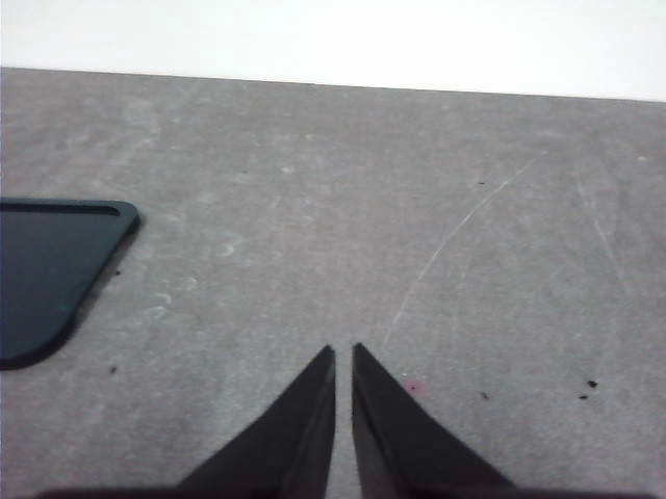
### What depth does the camera see the surface at (387, 115) at?
It's 59.2 cm away.

### Would you say the surface at (133, 187) is behind the surface at (142, 468), depth-wise, from the camera's view? True or false?
True.

### Has the surface at (165, 115) got more than 40 cm of space between it and the camera? True or false?
True.

### What's nearer the camera in this picture, the surface at (330, 171) or the surface at (572, 335)?
The surface at (572, 335), it seems.

### What's the distance from my viewpoint to the surface at (636, 399)?
Looks like 25.1 cm.

